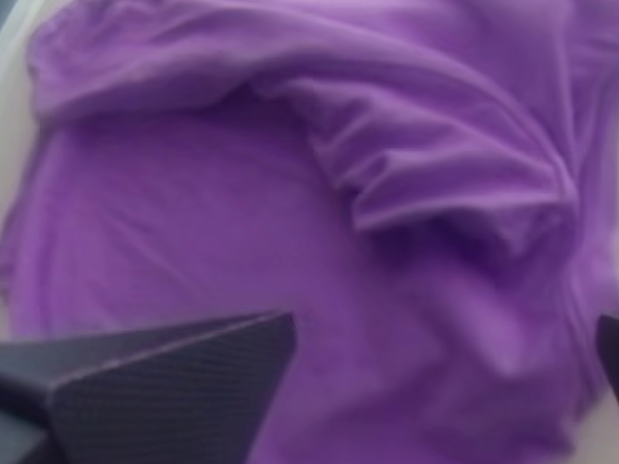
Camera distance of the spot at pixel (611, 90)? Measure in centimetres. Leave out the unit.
15.3
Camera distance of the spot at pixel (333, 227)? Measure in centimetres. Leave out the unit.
19.2
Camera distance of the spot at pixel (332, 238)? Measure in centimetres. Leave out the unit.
19.1
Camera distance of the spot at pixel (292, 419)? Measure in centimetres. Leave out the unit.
19.2
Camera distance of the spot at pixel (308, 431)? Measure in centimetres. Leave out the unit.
18.8
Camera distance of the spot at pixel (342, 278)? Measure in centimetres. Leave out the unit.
18.3
